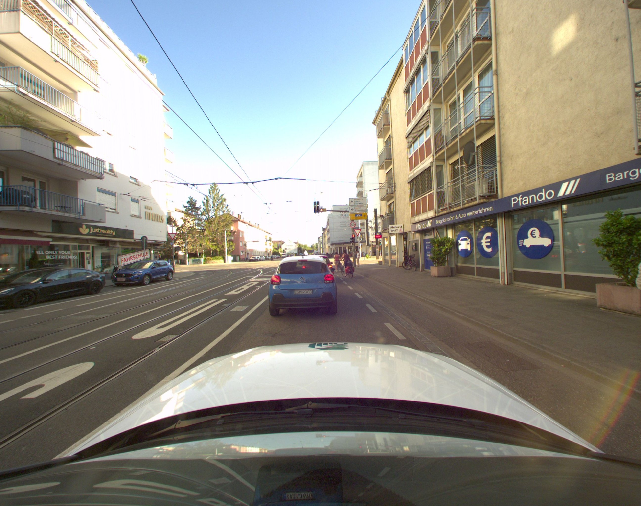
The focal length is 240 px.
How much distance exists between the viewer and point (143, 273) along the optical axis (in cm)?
1507

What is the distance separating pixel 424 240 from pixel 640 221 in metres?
10.2

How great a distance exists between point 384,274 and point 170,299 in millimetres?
10878

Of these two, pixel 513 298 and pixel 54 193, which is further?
pixel 54 193

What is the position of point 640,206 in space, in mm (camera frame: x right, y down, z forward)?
(6302, -879, 4790)

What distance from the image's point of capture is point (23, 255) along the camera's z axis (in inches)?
507

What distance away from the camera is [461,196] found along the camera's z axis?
9.50m

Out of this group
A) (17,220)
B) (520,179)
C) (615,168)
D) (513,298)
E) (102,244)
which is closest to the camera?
(615,168)

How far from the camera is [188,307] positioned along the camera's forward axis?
726 cm

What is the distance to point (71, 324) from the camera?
19.2 feet

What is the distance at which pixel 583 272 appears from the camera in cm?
592

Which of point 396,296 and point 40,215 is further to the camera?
point 40,215

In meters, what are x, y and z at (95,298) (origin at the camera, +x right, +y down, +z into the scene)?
(-9.94, 2.02, 10.39)

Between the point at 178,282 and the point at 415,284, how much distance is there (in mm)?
14556

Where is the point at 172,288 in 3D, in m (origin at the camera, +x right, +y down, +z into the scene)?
(-7.61, 1.85, 11.97)

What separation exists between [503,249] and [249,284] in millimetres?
10758

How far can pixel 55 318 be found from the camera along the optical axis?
6.49 m

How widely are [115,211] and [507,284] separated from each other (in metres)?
24.6

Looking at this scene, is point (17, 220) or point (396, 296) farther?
point (17, 220)

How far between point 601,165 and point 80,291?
19095 mm

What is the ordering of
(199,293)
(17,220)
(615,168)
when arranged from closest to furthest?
(615,168) < (199,293) < (17,220)

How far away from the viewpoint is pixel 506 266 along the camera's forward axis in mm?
8148

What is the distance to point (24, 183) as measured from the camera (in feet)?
44.1
